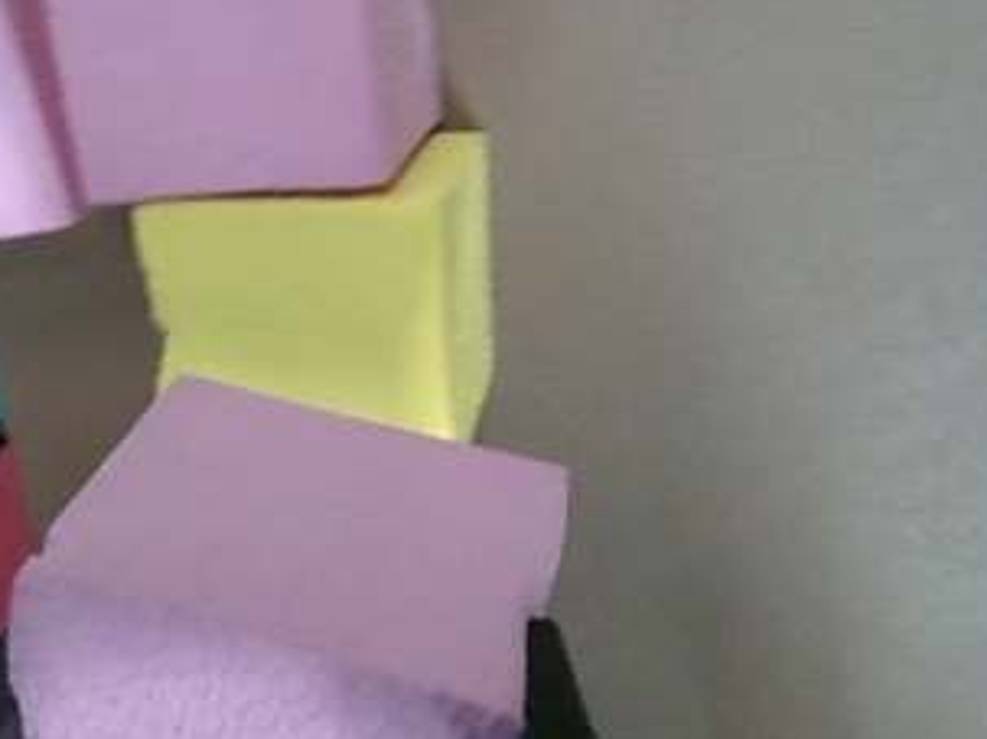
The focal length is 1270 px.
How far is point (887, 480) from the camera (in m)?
0.291
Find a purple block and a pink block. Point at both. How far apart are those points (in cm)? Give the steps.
Purple block: at (376, 548), depth ≈ 14.8 cm
Pink block: at (245, 50), depth ≈ 23.2 cm
Difference across the image ≈ 7.5 cm
Depth difference = 23.2 - 14.8 = 8.4 cm
Total distance = sqrt(difference across the image^2 + depth difference^2) = sqrt(7.5^2 + 8.4^2) = 11.3 cm
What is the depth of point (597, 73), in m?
0.276
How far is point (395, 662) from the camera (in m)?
0.129
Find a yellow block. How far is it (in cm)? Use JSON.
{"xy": [320, 297], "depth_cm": 24.5}
